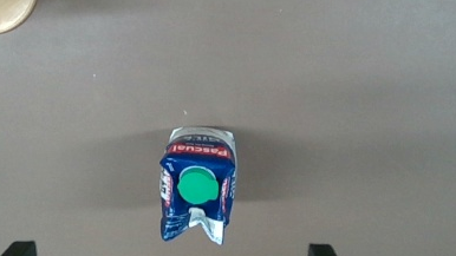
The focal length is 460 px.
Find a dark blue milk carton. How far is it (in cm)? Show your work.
Location: (199, 163)
Edge pixels: (161, 185), (234, 185)
Size in pixels = 234 − 161 = 73 px
Actual size ≈ 6.7 cm
Depth = focal length × actual size ÷ size in pixels = 460 × 6.7 ÷ 73 = 42.2 cm
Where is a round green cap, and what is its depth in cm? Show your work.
Location: (199, 186)
Edge pixels: (178, 192), (215, 178)
Size in pixels = √((215 − 178)² + (192 − 178)²) = 40 px
Actual size ≈ 3.4 cm
Depth = focal length × actual size ÷ size in pixels = 460 × 3.4 ÷ 40 = 39.1 cm
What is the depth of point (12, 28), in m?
0.575
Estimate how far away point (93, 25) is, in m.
0.575
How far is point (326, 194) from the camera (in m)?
0.597
